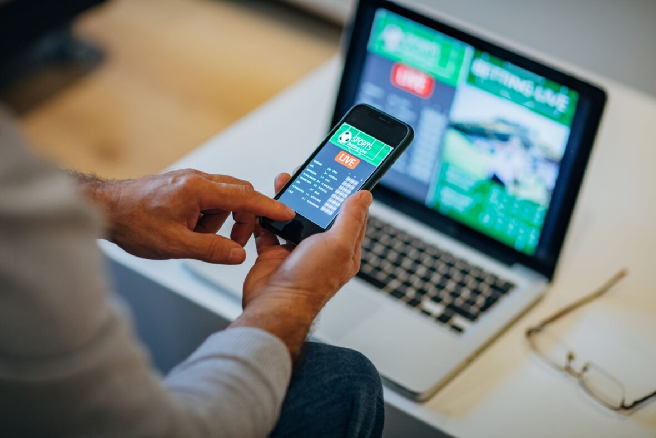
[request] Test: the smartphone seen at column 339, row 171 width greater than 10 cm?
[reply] no
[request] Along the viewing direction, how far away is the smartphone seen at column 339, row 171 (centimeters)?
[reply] I'd estimate 88.9 cm.
